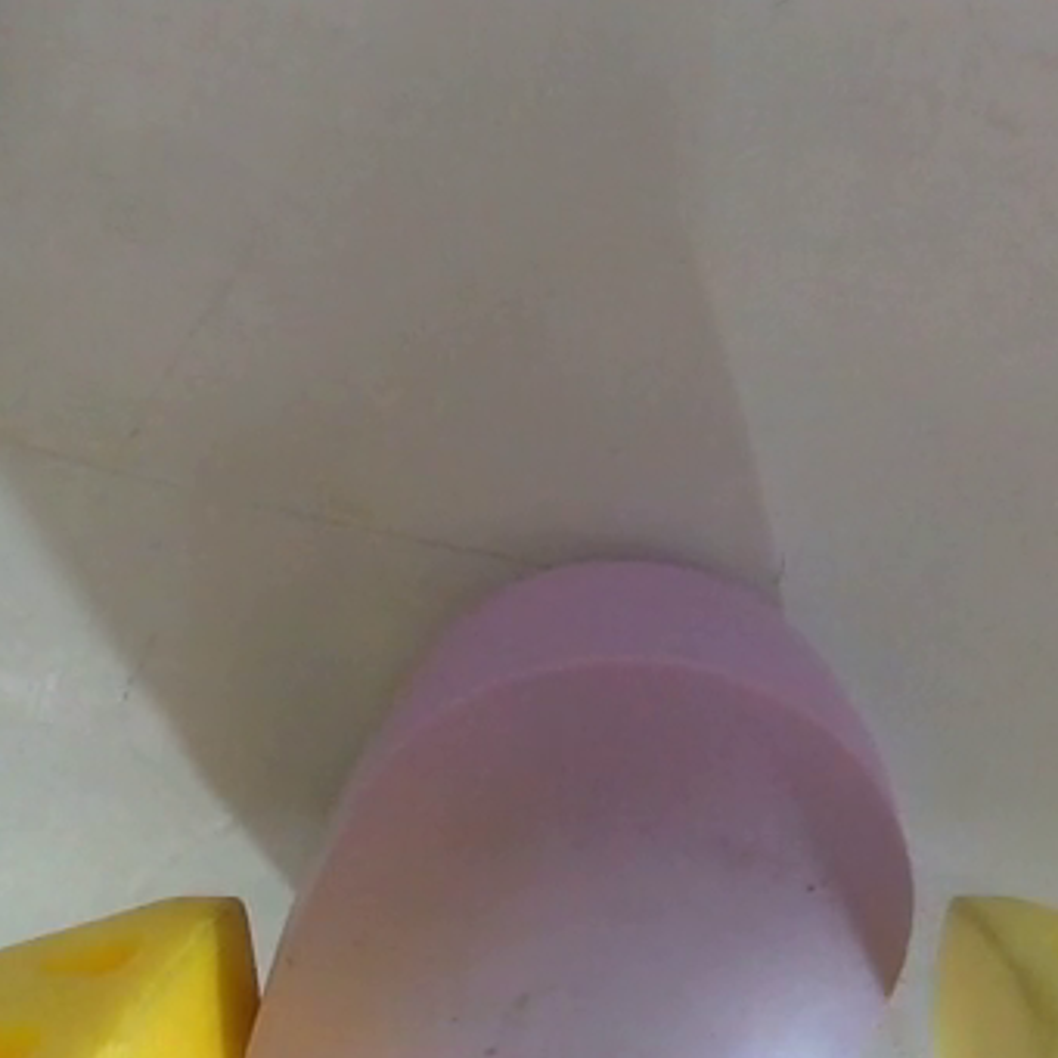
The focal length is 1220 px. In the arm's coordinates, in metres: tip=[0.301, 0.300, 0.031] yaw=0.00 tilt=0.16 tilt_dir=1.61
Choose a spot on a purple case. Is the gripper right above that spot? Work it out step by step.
Purple case: pixel (587, 960)
Where the gripper would land: (598, 960)
Gap right in the picture: about 0.000 m
Gap up in the picture: about 0.008 m
Picture right, in the arm's axes = (cos(yaw), sin(yaw)) = (cos(0.00), sin(0.00)) = (1.000, 0.000)
Picture up, in the arm's axes = (-sin(yaw), cos(yaw)) = (0.000, 1.000)
Move = gap right * picture right + gap up * picture up = 0.000 * (1.000, 0.000) + 0.008 * (0.000, 1.000) = (0.000, 0.008) m
Goal = tip + move = (0.301, 0.300) + (0.000, 0.008) = (0.301, 0.308) m
Length of the move = sqrt(0.000^2 + 0.008^2) = 0.008 m
Lined up (within 0.02 m)? 0.008 < 0.02, so yes
